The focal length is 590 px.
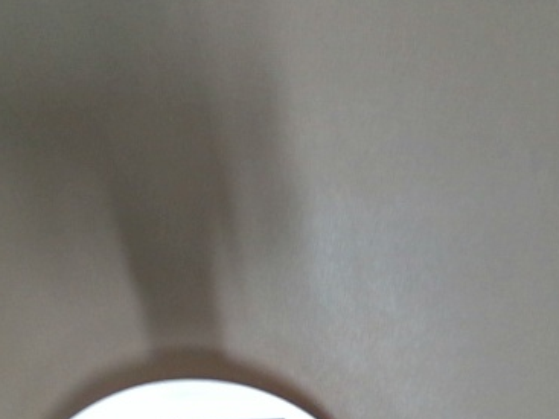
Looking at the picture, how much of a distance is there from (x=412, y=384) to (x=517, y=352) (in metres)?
0.054

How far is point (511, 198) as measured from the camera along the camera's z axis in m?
0.279

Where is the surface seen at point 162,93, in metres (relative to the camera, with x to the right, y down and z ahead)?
(-0.053, -0.052, 0.269)

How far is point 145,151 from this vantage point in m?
0.271

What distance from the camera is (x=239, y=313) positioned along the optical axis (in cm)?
27.9

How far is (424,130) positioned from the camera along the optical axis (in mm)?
275

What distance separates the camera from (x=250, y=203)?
0.902 ft

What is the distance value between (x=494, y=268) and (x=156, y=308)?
162mm

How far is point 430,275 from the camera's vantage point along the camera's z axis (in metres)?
0.281

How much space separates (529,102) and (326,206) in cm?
10.4

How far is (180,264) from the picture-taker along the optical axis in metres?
0.276

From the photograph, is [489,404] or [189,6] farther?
[489,404]

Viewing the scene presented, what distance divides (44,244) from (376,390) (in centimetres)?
17.4

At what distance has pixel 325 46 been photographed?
0.271m

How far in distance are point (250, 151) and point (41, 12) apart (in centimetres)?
11.0

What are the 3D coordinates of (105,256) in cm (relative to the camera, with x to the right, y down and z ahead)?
(-8.2, 2.2, 27.4)

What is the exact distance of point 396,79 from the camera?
27.3 cm

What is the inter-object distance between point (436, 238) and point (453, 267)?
0.65 inches

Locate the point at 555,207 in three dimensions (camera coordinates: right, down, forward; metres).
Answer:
(0.130, 0.000, 0.281)
